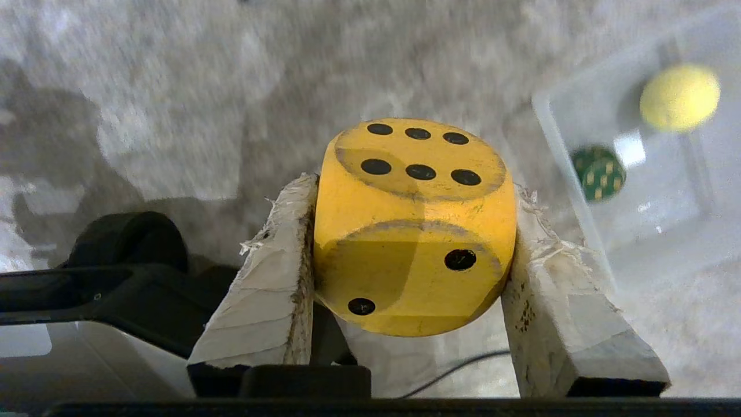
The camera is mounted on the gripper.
> check: width of the dark green die < 22 millimetres? Return JSON.
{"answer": false}
> The tennis ball and the dark green die: distance, in millimeters? Return JSON.
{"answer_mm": 101}
> How far is the tennis ball from where the picture was taken, in millimeters? Return JSON.
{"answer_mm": 372}
> At what distance from the camera does the dark green die appear, in millimeters? Return JSON.
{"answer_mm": 408}
